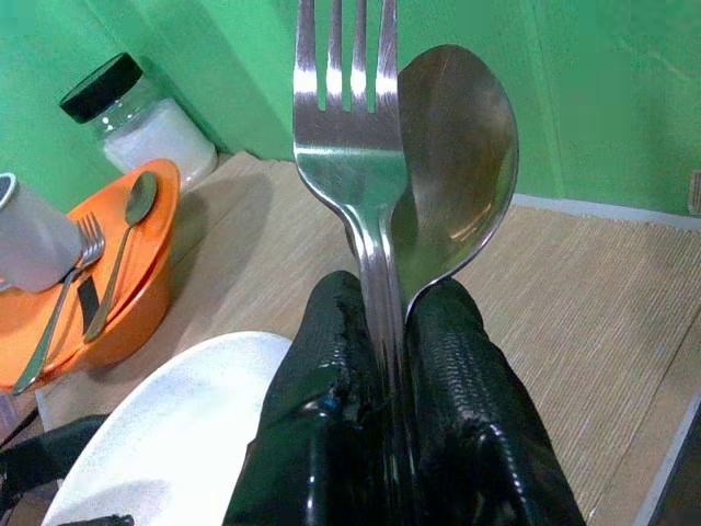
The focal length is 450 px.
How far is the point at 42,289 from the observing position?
37.5cm

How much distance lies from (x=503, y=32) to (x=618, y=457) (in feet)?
0.549

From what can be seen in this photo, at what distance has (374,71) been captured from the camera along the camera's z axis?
114 millimetres

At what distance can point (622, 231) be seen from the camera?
211 mm

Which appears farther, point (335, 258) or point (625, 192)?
point (335, 258)

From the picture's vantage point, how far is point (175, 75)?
1.420ft

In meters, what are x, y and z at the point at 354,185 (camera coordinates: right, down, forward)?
(0.001, -0.017, 0.104)

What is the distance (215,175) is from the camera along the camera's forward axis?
50.2 cm

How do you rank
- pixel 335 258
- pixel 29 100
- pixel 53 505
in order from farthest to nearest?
pixel 29 100 > pixel 335 258 > pixel 53 505

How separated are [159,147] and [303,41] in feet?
1.359

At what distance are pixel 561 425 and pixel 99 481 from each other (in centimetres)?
21.1

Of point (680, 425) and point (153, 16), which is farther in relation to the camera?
point (153, 16)

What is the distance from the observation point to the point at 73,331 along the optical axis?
1.073 feet

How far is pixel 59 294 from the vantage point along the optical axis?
374mm

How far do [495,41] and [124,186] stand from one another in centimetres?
36.4

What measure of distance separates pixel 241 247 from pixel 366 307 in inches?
12.56

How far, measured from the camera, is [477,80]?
4.57 inches

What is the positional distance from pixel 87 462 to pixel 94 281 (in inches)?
7.40

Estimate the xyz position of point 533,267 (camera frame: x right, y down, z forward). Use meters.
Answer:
(0.093, 0.005, 0.225)

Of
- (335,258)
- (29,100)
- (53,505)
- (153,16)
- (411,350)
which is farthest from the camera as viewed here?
(29,100)

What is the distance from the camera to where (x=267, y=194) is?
42.1 cm

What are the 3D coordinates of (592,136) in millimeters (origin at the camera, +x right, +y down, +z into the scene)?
(103, -52, 188)

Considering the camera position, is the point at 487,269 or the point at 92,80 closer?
the point at 487,269
